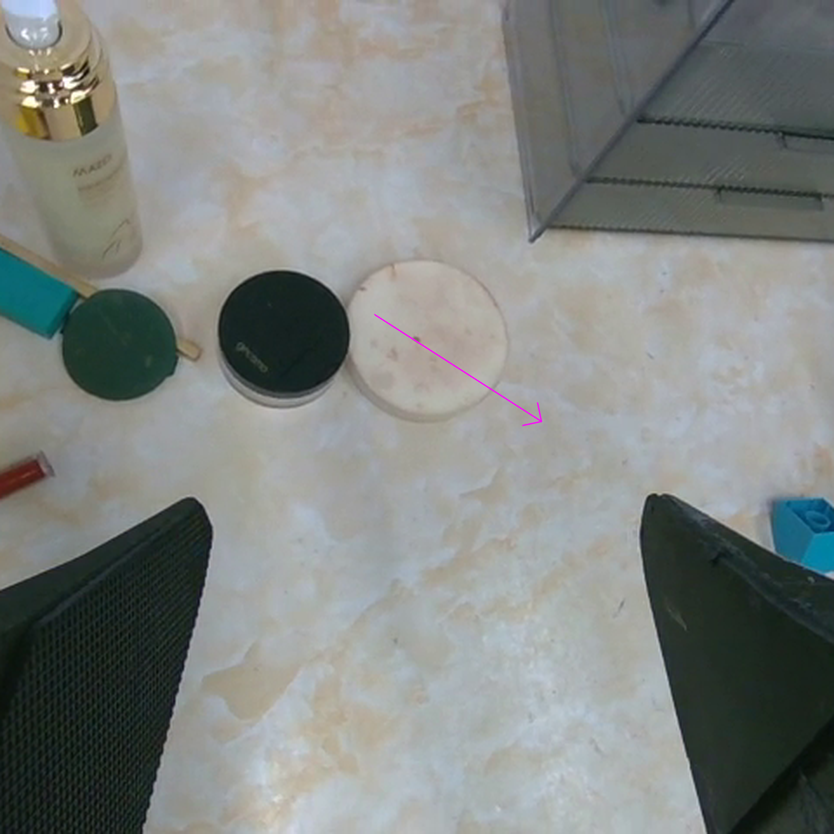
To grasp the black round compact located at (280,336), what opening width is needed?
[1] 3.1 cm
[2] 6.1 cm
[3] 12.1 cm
2
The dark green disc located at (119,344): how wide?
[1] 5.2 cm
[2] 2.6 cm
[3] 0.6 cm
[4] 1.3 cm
1
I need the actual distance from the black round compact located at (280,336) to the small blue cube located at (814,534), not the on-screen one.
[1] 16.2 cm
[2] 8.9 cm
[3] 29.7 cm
3
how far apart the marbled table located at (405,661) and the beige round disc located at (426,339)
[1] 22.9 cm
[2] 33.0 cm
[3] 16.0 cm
3
